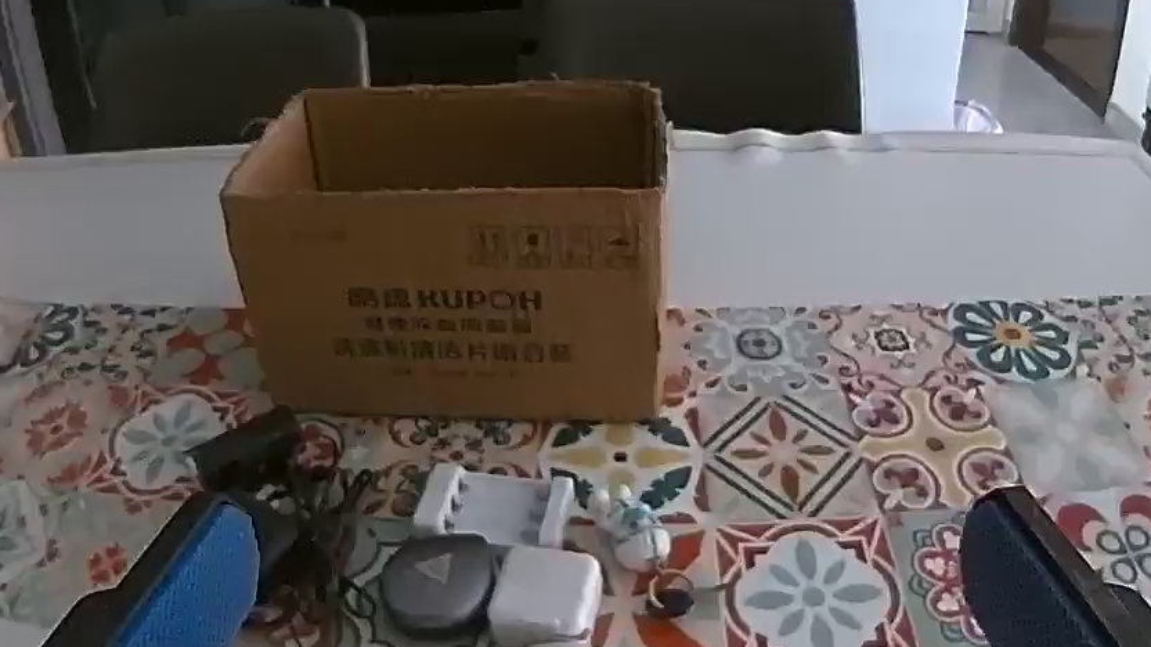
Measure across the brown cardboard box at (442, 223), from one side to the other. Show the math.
Real size ≈ 20.4 cm
Edges: (440, 414), (444, 87)
Size in pixels = √((444 − 440)² + (414 − 87)²) = 327 px
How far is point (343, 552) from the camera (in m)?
0.41
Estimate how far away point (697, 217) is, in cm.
69.6
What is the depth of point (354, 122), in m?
0.54
